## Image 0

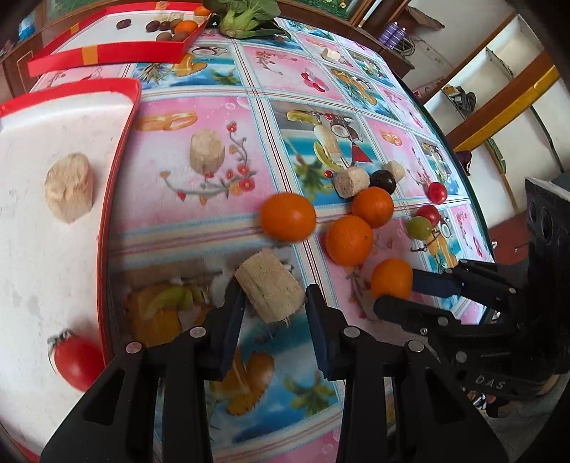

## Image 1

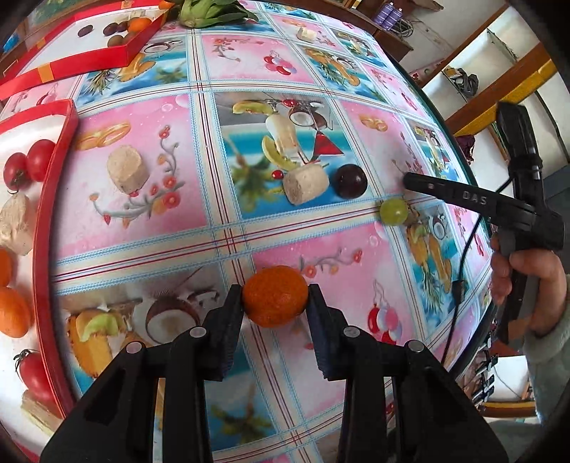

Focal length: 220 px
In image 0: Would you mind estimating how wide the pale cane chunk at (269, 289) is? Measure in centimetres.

Roughly 2.7 cm.

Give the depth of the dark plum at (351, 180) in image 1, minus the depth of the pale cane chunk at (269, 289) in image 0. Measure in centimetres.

5.0 cm.

